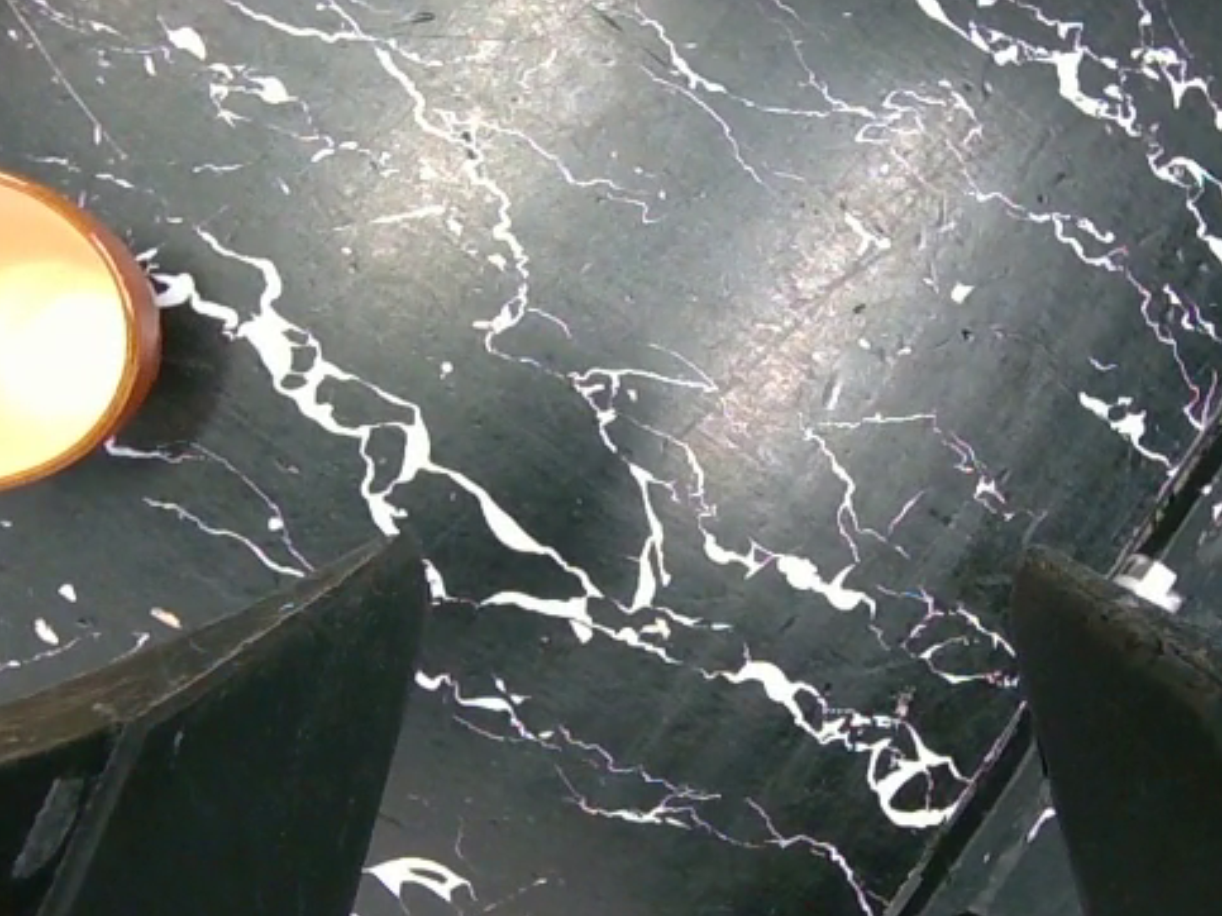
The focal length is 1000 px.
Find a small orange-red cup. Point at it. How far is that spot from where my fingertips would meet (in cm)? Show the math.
Where the fingertips would meet: at (713, 568), depth ~ 14.9 cm
Small orange-red cup: at (44, 297), depth ~ 20.5 cm
Ahead = object depth - fingertip depth = 20.5 - 14.9 = 5.6 cm
Right of the fingertips ~ -14.0 cm
Down from the fingertips ~ -4.9 cm
Distance = sqrt(ahead**2 + right**2 + down**2) = sqrt(5.6**2 + (-14.0)**2 + (-4.9)**2) = 15.9 cm
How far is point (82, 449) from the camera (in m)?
0.20
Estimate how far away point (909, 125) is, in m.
0.29
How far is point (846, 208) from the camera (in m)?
0.29
